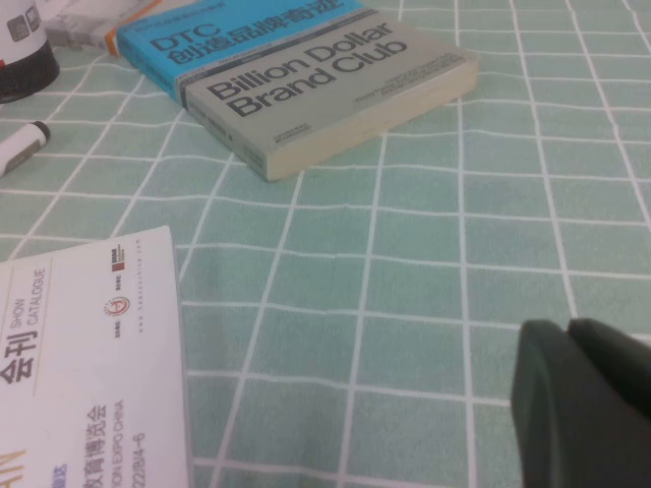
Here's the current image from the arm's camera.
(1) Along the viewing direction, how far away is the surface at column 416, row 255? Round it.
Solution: about 0.31 m
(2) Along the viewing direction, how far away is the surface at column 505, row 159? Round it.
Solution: about 0.36 m
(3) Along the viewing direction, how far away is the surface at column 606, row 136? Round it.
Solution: about 0.37 m
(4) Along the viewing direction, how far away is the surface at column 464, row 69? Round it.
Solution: about 0.40 m
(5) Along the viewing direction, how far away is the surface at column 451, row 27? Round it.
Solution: about 0.49 m
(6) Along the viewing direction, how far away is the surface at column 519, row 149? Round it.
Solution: about 0.37 m
